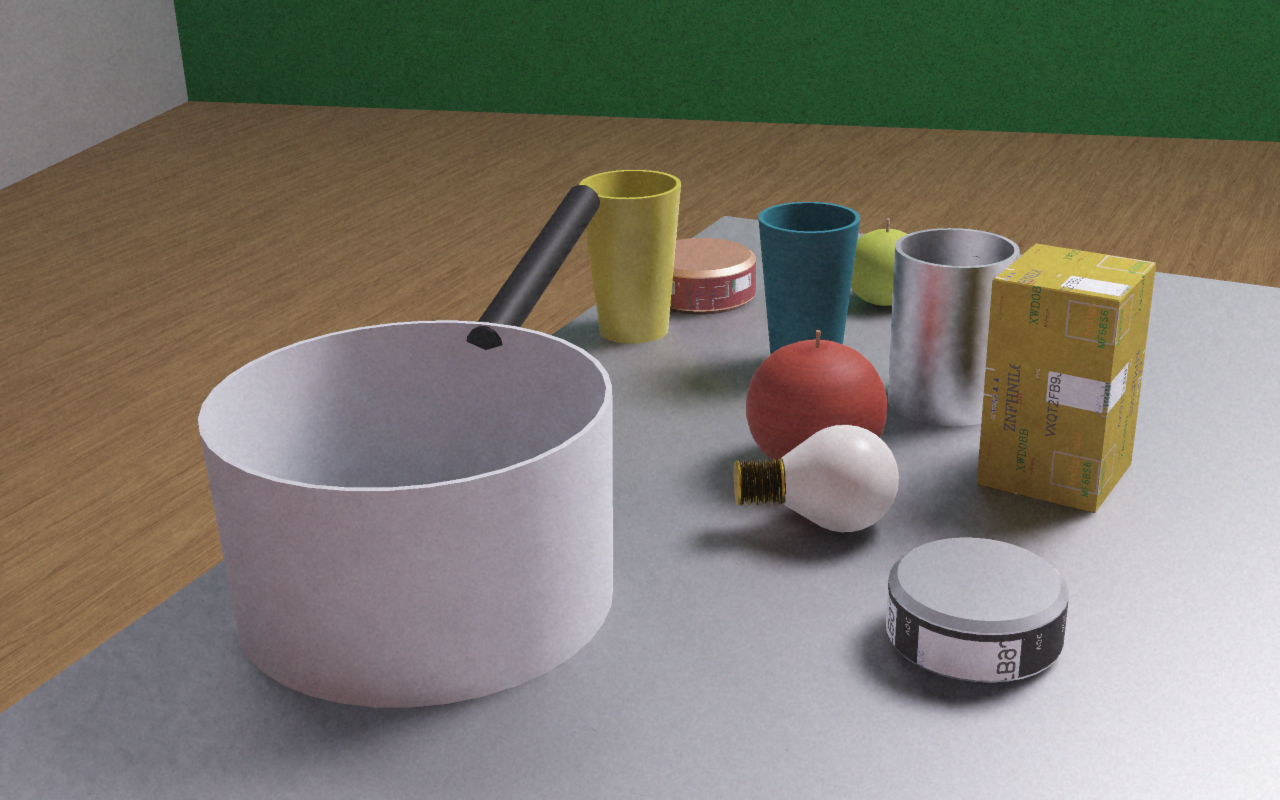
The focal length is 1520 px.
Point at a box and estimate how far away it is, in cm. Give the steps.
Position in the image: (1064, 374)
Opposite edges: (1045, 500), (1077, 250)
Span in the image = sqrt((1077 - 1045)**2 + (500 - 250)**2) = 252 px
Actual span ~ 14.3 cm
Depth = focal length * actual span / span in the image = 1520 * 14.3 / 252 = 86.3 cm
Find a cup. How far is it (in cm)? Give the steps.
Position in the image: (807, 270)
Opposite edges: (764, 280), (852, 272)
Span in the image = sqrt((852 - 764)**2 + (280 - 272)**2) = 88 px
Actual span ~ 5.8 cm
Depth = focal length * actual span / span in the image = 1520 * 5.8 / 88 = 100.2 cm
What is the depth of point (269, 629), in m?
0.714
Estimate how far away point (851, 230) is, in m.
0.996
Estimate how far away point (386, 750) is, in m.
0.678
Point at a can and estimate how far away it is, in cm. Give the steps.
Position in the image: (976, 610)
Opposite edges: (887, 605), (1066, 617)
Span in the image = sqrt((1066 - 887)**2 + (617 - 605)**2) = 179 px
Actual span ~ 8.2 cm
Depth = focal length * actual span / span in the image = 1520 * 8.2 / 179 = 69.6 cm
